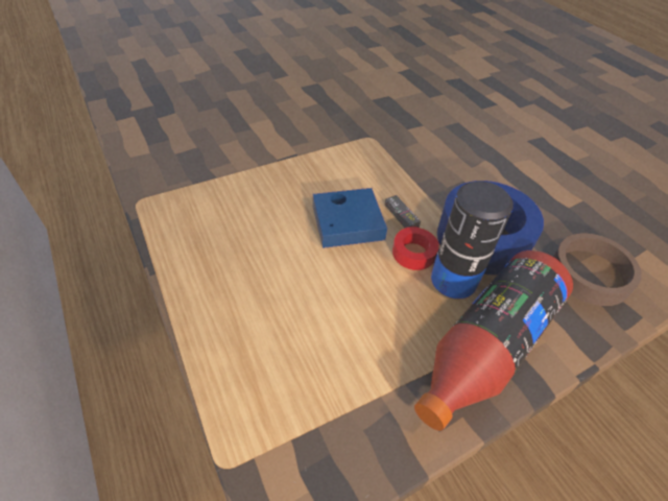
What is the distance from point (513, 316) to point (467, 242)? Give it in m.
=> 0.081
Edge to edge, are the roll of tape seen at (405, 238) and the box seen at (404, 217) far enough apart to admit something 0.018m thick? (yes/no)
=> No.
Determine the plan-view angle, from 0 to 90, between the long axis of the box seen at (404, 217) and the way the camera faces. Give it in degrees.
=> 31
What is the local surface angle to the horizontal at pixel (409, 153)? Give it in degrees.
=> 0
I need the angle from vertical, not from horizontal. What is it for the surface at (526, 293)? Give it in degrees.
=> 85
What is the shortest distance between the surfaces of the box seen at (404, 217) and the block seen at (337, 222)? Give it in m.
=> 0.016
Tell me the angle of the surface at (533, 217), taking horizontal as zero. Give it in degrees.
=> 0
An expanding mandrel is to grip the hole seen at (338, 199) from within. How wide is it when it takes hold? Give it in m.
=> 0.021
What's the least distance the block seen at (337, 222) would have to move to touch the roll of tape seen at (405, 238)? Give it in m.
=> 0.013
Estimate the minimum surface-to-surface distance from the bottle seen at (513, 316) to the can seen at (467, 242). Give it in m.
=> 0.012
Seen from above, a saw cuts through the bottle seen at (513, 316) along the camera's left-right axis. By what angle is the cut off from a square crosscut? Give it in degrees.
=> 40
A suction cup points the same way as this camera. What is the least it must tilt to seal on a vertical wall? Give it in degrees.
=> 49
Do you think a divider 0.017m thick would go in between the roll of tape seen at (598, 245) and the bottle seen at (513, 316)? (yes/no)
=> Yes.
